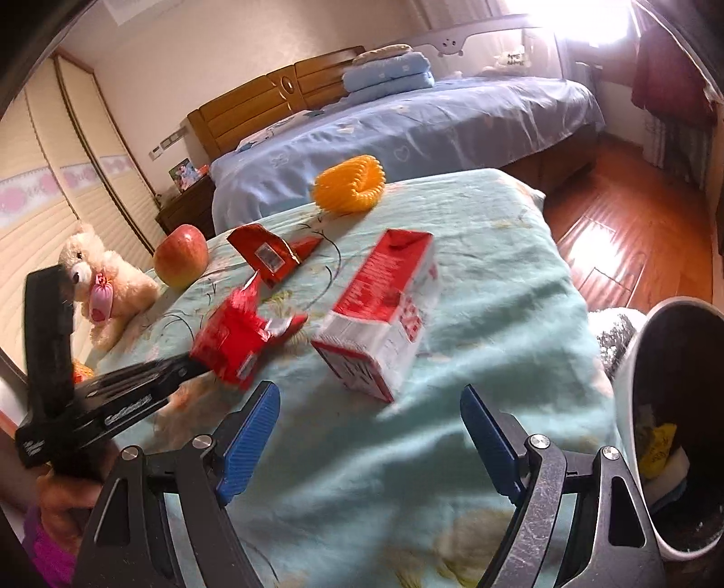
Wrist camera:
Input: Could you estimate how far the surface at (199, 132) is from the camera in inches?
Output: ~64 in
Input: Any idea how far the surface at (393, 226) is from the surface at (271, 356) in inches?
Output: ~6 in
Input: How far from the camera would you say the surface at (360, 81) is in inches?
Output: ~48 in
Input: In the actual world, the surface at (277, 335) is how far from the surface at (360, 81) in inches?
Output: ~67 in
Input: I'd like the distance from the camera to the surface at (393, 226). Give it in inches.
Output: ~10 in
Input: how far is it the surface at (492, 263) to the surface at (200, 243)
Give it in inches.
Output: ~14 in
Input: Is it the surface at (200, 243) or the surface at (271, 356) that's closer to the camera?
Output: the surface at (271, 356)
